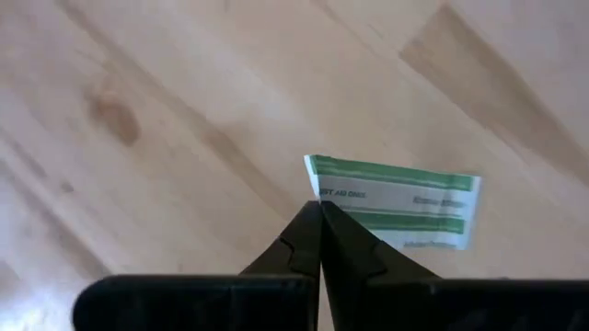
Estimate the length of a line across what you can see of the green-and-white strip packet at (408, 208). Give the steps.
Physical span ~ 7.2 cm
Edges: (316, 196), (474, 217)
Span in the image = sqrt((474 - 316)**2 + (217 - 196)**2) = 159 px
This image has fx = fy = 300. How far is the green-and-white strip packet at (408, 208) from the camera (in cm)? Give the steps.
Distance = focal length * physical span / span in the image = 300 * 7.2 / 159 = 13.6 cm
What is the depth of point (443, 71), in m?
0.131
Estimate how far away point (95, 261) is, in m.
0.159
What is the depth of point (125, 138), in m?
0.154
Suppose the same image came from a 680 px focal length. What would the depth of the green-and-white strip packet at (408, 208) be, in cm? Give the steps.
Distance = focal length * physical span / span in the image = 680 * 7.2 / 159 = 30.8 cm
